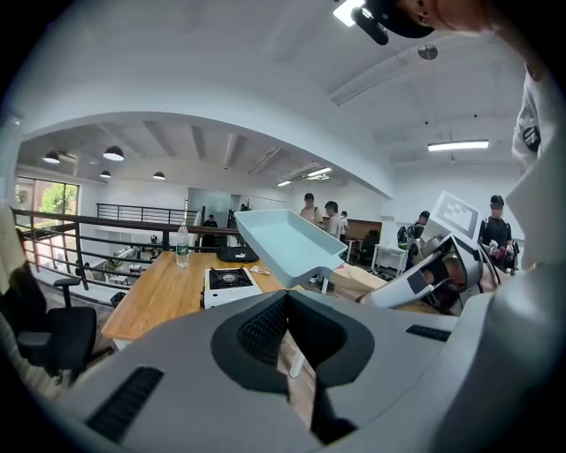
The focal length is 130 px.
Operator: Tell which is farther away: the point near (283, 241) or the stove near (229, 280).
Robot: The stove
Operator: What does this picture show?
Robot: A fisheye view from a gripper shows a pale blue tray near a wooden table with a portable stove, with several people standing in a large white room behind.
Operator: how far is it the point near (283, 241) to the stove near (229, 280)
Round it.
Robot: About 0.5 meters
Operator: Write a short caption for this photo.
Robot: Gripper's view of a busy workspace
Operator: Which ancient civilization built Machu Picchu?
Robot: The Inca
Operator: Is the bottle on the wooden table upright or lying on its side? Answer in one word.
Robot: Upright
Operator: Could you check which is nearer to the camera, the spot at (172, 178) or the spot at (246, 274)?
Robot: The spot at (246, 274)
